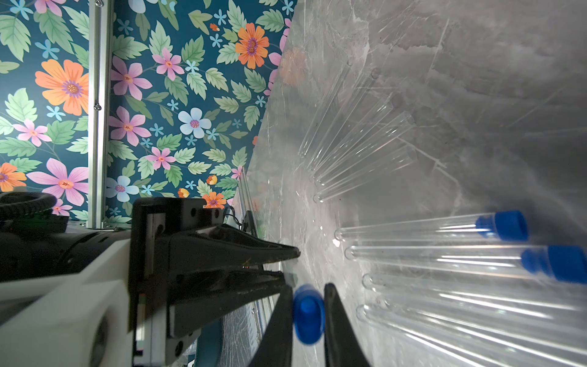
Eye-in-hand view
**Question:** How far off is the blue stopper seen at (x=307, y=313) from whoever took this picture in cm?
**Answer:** approx. 8.6 cm

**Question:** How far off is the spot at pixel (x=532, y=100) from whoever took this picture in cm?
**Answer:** approx. 11.8 cm

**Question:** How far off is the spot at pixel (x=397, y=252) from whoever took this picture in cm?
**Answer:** approx. 17.4 cm

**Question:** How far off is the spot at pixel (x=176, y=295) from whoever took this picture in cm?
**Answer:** approx. 13.1 cm

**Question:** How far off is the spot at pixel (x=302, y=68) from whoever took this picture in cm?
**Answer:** approx. 41.2 cm

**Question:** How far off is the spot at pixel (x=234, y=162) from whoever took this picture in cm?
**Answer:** approx. 71.9 cm

